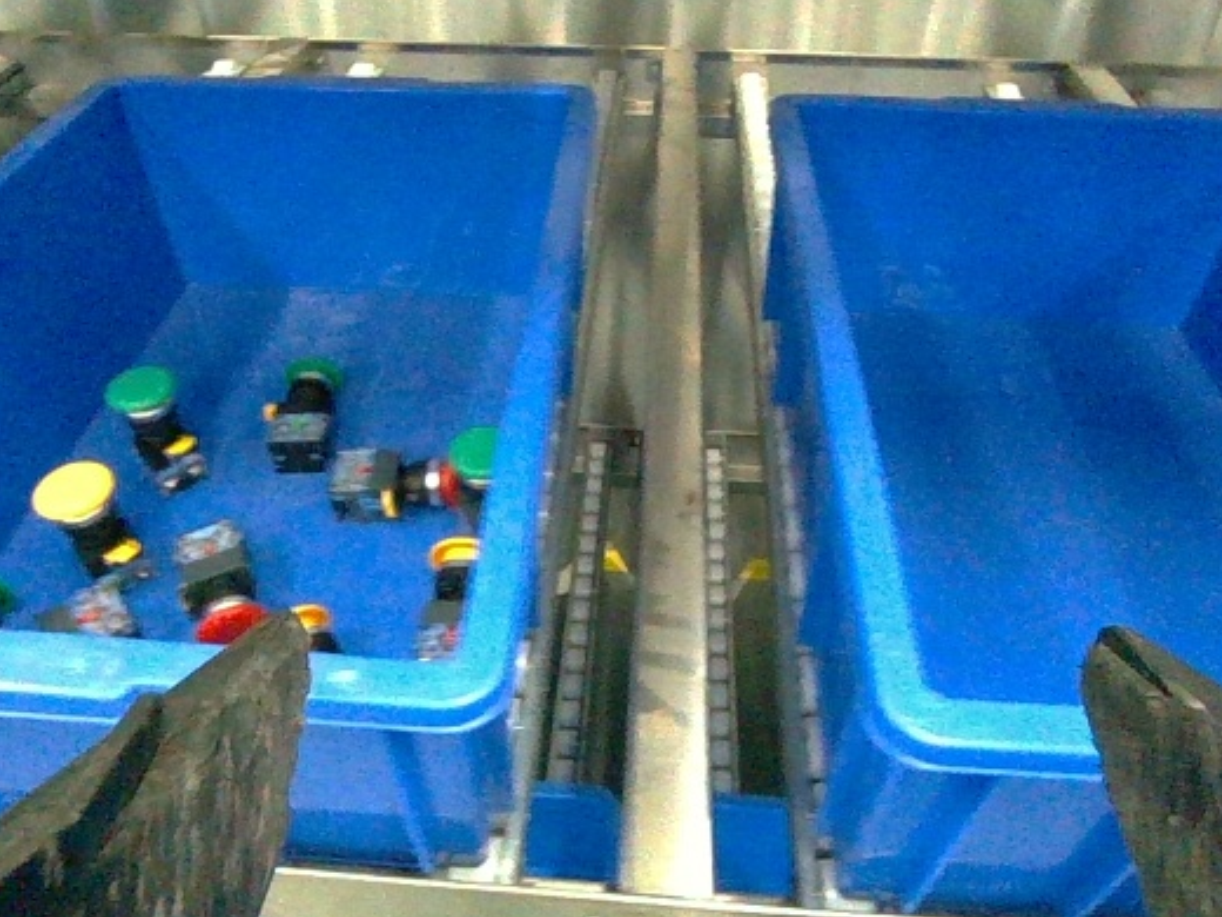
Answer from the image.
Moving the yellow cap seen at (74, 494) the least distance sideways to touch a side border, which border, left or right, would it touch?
Left
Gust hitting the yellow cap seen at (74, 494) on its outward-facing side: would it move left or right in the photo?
Right
